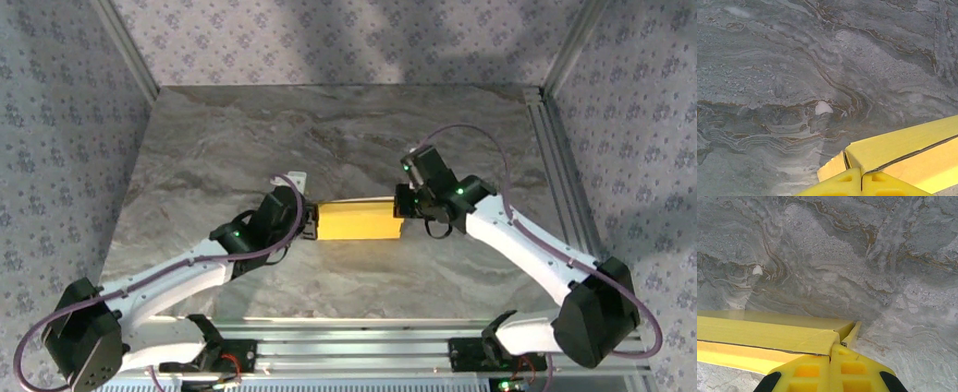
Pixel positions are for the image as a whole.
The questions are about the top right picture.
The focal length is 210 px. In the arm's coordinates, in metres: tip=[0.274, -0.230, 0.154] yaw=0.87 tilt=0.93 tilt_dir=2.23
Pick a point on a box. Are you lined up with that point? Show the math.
Box: pixel (937, 145)
Where the gripper would land if lowered straight down: (822, 192)
Gap right in the image ≈ 0.041 m
Gap up in the image ≈ 0.018 m
Image right, in the arm's axes = (cos(yaw), sin(yaw)) = (cos(0.87), sin(0.87)) = (0.645, 0.764)
Image up, in the arm's axes = (-sin(yaw), cos(yaw)) = (-0.764, 0.645)
Move = gap right × image right + gap up × image up = 0.041 × (0.645, 0.764) + 0.018 × (-0.764, 0.645) = (0.013, 0.043) m
New position = tip + move = (0.274, -0.230) + (0.013, 0.043) = (0.287, -0.187) m
Distance to move = √(0.013² + 0.043²) = 0.045 m
Lined up (within 0.02 m)? 0.045 ≥ 0.02, so no
